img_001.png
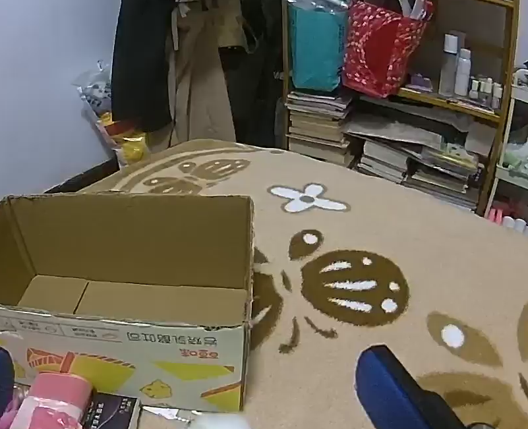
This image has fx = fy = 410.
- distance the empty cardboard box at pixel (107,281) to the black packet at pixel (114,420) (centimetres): 17
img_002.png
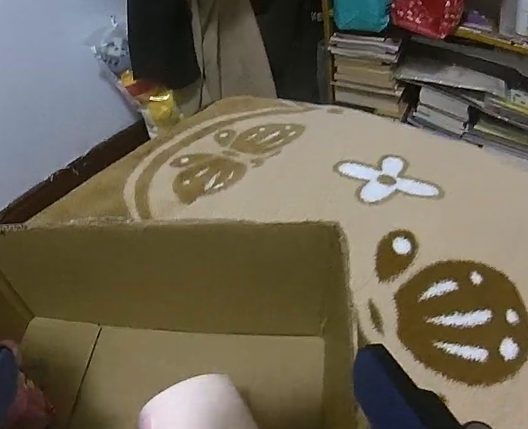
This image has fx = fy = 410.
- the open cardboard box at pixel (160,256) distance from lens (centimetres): 22
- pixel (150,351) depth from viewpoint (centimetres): 27
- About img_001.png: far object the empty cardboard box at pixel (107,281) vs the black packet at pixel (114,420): empty cardboard box
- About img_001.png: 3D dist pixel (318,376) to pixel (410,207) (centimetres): 32
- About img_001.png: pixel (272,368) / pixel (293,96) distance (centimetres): 101
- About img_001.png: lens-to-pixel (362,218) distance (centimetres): 51
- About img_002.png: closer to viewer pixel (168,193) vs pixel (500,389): pixel (500,389)
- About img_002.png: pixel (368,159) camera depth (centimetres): 44
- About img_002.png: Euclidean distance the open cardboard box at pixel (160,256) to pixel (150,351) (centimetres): 9
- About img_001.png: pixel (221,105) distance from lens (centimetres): 125
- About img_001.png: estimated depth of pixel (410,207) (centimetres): 55
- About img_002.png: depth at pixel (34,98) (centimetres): 99
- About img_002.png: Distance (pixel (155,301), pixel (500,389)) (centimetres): 25
